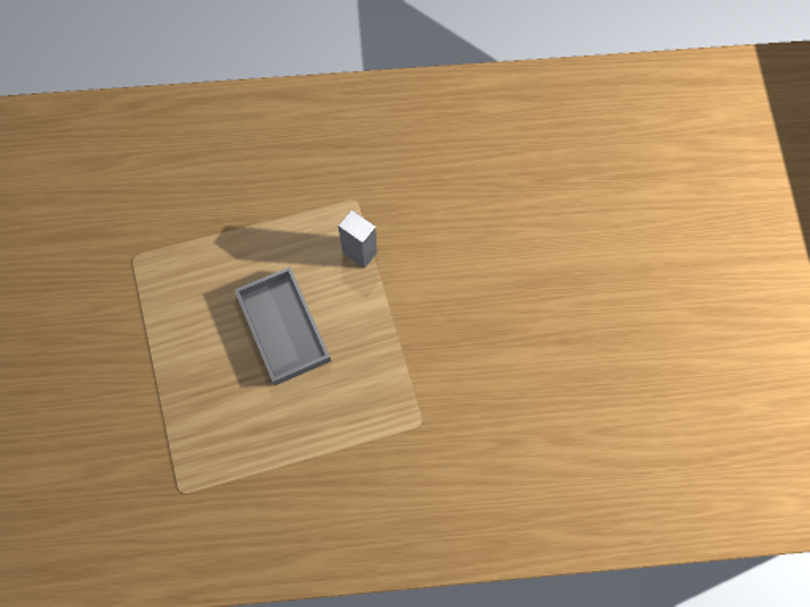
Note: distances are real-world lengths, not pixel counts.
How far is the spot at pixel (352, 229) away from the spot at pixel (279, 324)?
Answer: 0.177 meters
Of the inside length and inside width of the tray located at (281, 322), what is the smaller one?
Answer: 0.075 meters
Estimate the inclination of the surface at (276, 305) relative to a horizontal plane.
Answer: 0 deg
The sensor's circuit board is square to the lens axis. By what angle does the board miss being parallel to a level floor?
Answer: 18 deg
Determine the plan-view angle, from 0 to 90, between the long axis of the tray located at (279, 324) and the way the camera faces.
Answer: 27 deg
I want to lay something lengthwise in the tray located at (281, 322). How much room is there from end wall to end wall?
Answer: 0.135 meters
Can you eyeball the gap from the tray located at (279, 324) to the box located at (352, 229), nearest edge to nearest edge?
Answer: 0.078 meters
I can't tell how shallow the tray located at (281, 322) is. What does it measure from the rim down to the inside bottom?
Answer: 0.022 meters
